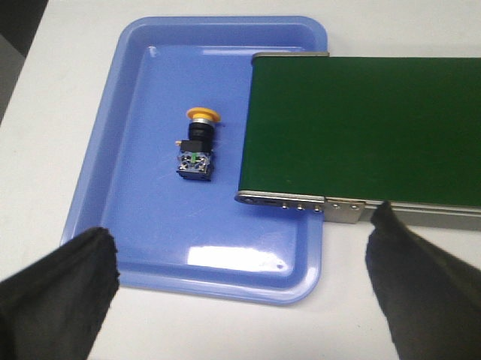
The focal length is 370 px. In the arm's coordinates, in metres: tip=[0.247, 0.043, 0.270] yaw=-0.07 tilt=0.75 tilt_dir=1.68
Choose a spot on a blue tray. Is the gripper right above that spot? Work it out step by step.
Blue tray: at (188, 239)
Where the gripper would land: (272, 297)
Gap right in the picture ≈ -0.088 m
Gap up in the picture ≈ 0.055 m
Picture right, in the arm's axes = (cos(yaw), sin(yaw)) = (cos(-0.07), sin(-0.07)) = (0.998, -0.070)
Picture up, in the arm's axes = (-sin(yaw), cos(yaw)) = (0.070, 0.998)
Move = gap right * picture right + gap up * picture up = -0.088 * (0.998, -0.070) + 0.055 * (0.070, 0.998) = (-0.084, 0.061) m
New position = tip + move = (0.247, 0.043) + (-0.084, 0.061) = (0.163, 0.104) m
Length of the move = sqrt((-0.084)^2 + 0.061^2) = 0.104 m
Lined up (within 0.02 m)? 0.104 >= 0.02, so no
